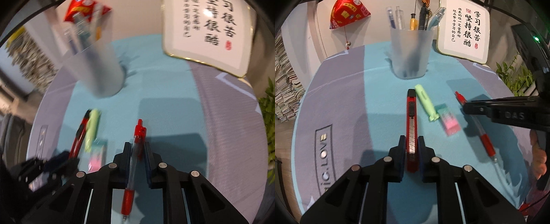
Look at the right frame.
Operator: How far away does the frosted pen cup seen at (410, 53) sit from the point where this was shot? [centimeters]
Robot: roughly 14.9 cm
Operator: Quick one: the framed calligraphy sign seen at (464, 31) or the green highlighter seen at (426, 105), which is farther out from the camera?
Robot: the framed calligraphy sign
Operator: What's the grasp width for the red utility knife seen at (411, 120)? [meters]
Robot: roughly 0.014 m
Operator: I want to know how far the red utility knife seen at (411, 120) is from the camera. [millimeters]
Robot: roughly 137 mm
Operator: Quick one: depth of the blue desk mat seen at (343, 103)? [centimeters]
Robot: roughly 15.0 cm
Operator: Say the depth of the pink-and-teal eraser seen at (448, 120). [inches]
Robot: roughly 5.4 in
